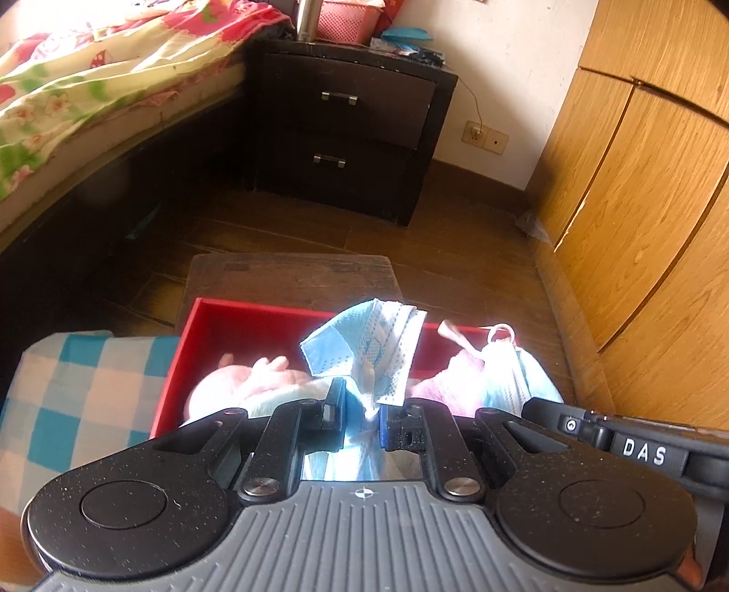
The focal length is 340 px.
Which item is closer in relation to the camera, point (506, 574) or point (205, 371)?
point (506, 574)

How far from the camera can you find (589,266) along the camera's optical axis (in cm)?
71.2

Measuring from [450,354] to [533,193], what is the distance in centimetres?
109.5

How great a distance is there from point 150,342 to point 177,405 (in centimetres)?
11.8

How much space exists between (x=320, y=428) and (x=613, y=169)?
924 millimetres

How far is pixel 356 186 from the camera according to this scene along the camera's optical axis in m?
0.93

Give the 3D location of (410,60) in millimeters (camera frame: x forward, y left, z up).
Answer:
(674, -118, 613)

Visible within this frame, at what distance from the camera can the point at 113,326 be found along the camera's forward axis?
564mm

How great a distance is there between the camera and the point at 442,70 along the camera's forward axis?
2.158ft

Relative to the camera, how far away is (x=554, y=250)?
2.961ft

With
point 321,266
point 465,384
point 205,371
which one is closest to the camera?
point 465,384

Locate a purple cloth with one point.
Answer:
(447, 387)

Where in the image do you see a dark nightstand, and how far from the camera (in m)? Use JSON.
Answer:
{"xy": [346, 128], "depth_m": 0.797}

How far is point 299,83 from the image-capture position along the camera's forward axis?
720 mm

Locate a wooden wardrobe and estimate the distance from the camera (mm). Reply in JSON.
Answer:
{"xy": [638, 182], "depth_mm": 536}

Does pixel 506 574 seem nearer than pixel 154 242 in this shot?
Yes

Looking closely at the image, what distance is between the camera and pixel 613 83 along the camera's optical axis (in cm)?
59.6

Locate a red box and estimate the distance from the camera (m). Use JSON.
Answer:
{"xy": [255, 314], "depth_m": 0.259}

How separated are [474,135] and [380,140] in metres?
0.51

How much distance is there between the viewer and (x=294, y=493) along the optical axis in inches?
2.33

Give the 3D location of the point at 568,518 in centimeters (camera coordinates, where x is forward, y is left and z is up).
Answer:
(4.5, -3.8, -3.9)

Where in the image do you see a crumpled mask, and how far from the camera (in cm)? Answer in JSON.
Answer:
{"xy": [365, 351], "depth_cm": 12.6}

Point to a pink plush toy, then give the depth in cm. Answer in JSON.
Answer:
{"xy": [255, 378], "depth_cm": 18.0}
